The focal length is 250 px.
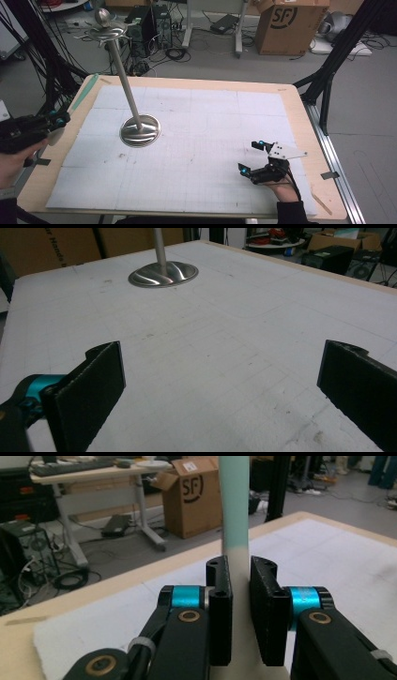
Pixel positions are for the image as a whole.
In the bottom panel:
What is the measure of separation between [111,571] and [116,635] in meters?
1.449

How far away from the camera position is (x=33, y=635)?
0.407m

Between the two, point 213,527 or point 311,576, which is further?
point 213,527

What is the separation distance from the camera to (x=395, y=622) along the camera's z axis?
15.80 inches

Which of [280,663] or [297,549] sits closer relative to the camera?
[280,663]

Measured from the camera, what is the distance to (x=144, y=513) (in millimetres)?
2133

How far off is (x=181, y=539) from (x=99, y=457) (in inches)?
33.80

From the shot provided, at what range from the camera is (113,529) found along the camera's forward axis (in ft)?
7.404

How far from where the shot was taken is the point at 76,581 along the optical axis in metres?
1.653

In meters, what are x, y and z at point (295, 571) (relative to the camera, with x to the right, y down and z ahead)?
(0.220, 0.006, 0.547)

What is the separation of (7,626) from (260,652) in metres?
0.482

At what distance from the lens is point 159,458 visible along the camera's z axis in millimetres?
1760

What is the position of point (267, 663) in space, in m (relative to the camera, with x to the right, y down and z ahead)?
(0.022, 0.031, 0.079)

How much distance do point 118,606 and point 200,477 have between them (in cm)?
174.2

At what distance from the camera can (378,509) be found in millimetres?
2715

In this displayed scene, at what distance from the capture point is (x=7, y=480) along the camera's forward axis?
2291 millimetres

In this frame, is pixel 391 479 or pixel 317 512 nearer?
pixel 317 512
